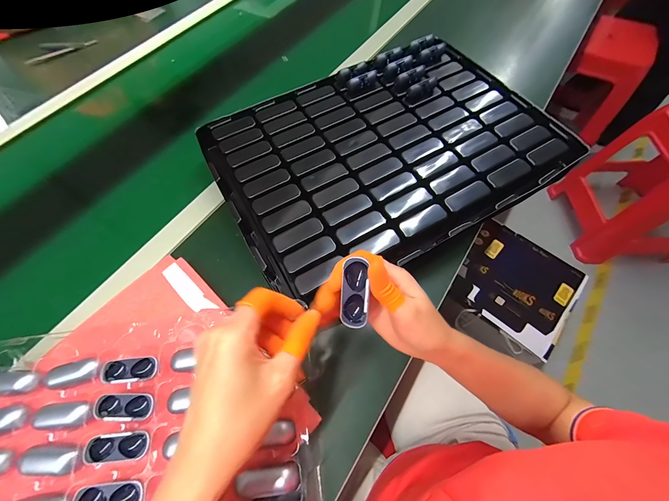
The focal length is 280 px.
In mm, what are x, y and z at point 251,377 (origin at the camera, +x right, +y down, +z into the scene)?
(-50, 77, 172)

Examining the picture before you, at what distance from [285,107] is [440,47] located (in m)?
0.285

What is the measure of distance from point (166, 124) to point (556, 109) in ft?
6.330

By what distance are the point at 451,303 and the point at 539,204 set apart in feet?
2.620

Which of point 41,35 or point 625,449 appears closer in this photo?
point 625,449

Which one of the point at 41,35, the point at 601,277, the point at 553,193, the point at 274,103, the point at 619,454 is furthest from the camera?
the point at 553,193

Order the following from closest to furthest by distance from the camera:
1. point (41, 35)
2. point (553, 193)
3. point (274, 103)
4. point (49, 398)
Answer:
1. point (49, 398)
2. point (274, 103)
3. point (41, 35)
4. point (553, 193)

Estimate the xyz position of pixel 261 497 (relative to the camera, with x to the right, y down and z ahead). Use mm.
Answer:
(-65, 222, 256)

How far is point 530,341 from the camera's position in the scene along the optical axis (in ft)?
2.827

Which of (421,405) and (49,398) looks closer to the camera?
(49,398)

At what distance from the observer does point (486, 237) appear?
1033mm

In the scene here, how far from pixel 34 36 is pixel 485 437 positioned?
1353 millimetres

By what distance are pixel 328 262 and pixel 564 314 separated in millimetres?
979

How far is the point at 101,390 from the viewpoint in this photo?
0.293 m

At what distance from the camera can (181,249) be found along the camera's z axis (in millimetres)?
410

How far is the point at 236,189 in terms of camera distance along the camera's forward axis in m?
0.385

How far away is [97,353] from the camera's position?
311mm

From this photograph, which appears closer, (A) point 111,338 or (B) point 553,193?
(A) point 111,338

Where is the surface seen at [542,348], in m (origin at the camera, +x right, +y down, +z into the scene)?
(0.621, 0.294, 0.851)

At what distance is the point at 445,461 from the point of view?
34.2 cm

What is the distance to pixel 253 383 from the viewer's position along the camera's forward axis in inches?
6.75

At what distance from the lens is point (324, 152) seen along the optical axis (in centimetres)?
41.0

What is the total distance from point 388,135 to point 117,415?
1.546 ft
